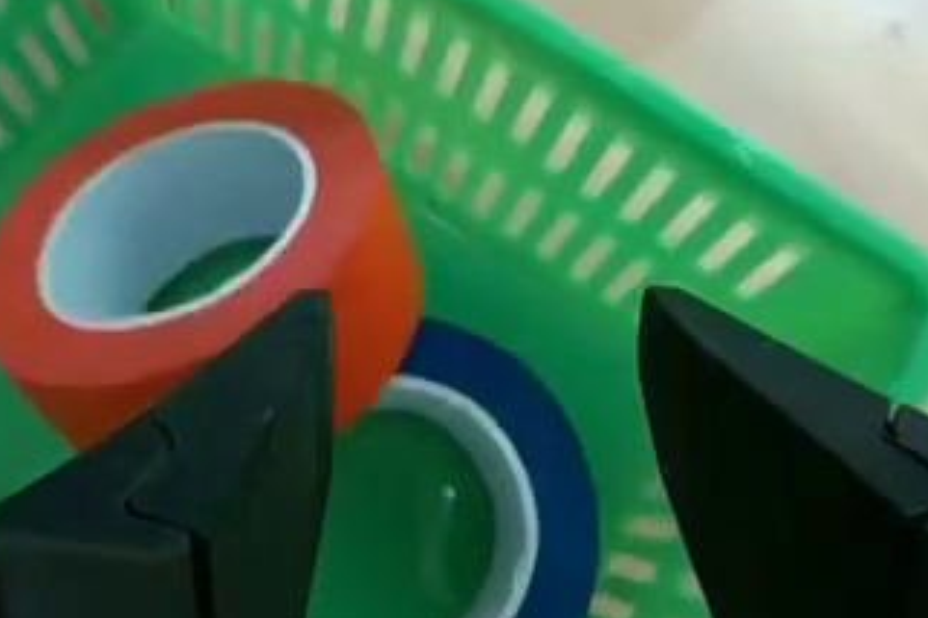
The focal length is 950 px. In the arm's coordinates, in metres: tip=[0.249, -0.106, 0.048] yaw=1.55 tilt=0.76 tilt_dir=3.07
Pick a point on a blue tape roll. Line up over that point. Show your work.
Blue tape roll: pixel (469, 503)
Where the gripper would land: (465, 414)
Error right in the picture ~ 0.001 m
Error up in the picture ~ -0.014 m
Picture right, in the arm's axes = (cos(yaw), sin(yaw)) = (cos(1.55), sin(1.55)) = (0.021, 1.000)
Picture up, in the arm's axes = (-sin(yaw), cos(yaw)) = (-1.000, 0.021)
Move = error right * picture right + error up * picture up = 0.001 * (0.021, 1.000) + (-0.014) * (-1.000, 0.021) = (0.014, 0.001) m
New position = tip + move = (0.249, -0.106) + (0.014, 0.001) = (0.263, -0.105) m
Length of the move = sqrt(0.014**2 + 0.001**2) = 0.014 m
Lined up before the move (within 0.02 m)? 0.014 < 0.02, so yes
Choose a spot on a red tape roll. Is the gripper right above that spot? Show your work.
Red tape roll: pixel (195, 244)
Where the gripper would land: (465, 414)
Error right in the picture ~ -0.046 m
Error up in the picture ~ 0.025 m
Picture right, in the arm's axes = (cos(yaw), sin(yaw)) = (cos(1.55), sin(1.55)) = (0.021, 1.000)
Picture up, in the arm's axes = (-sin(yaw), cos(yaw)) = (-1.000, 0.021)
Move = error right * picture right + error up * picture up = -0.046 * (0.021, 1.000) + 0.025 * (-1.000, 0.021) = (-0.026, -0.045) m
New position = tip + move = (0.249, -0.106) + (-0.026, -0.045) = (0.223, -0.151) m
Length of the move = sqrt((-0.026)**2 + (-0.045)**2) = 0.052 m
Lined up (within 0.02 m)? 0.052 >= 0.02, so no
